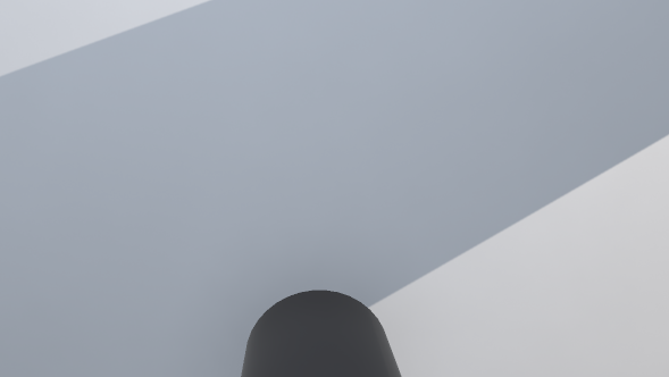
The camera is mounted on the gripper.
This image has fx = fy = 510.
sensor-to-spot at pixel <307, 118> distance: 22.4 centimeters
lens-to-spot at pixel <219, 345> distance: 24.2 centimeters
the spot at pixel <134, 185> depth value: 22.4 centimeters
camera depth of the spot at pixel <428, 362>: 25.2 centimeters
true distance the spot at pixel <19, 125> to the spot at pixel <307, 118>: 12.1 centimeters
range the spot at pixel <219, 345> to the spot at pixel <632, 93>: 22.2 centimeters
